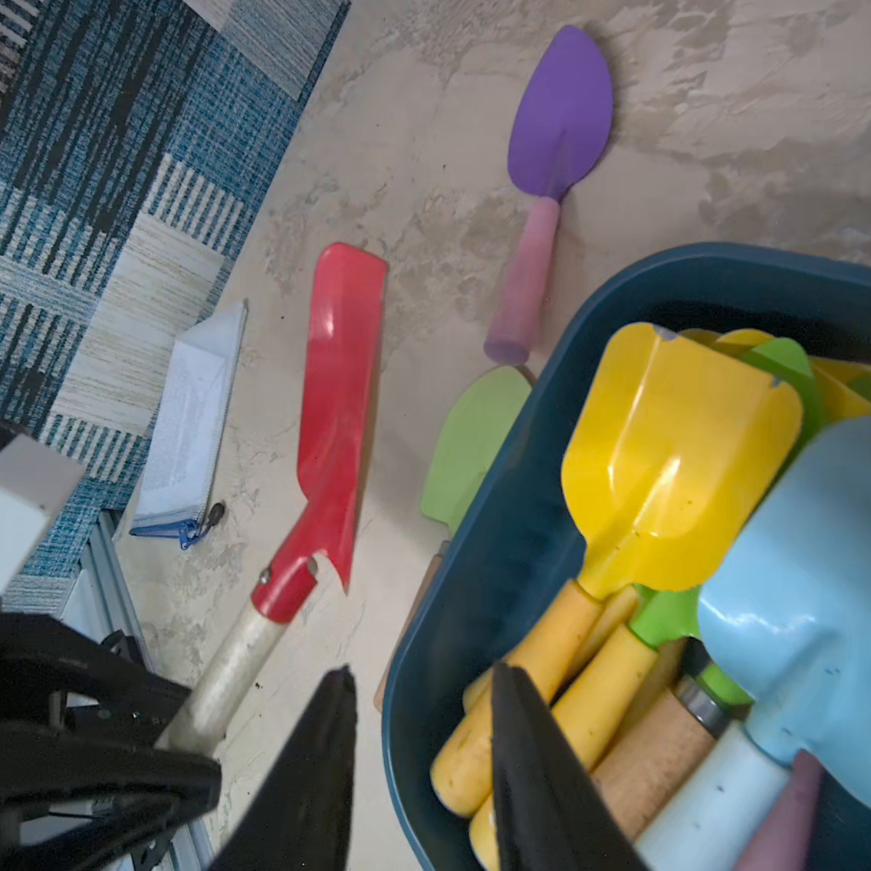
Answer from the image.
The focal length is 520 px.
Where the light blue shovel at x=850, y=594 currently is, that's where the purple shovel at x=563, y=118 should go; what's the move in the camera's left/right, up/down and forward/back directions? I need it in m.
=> right by 0.027, down by 0.223 and back by 0.191
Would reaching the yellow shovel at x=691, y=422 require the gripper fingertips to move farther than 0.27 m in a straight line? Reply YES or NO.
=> NO
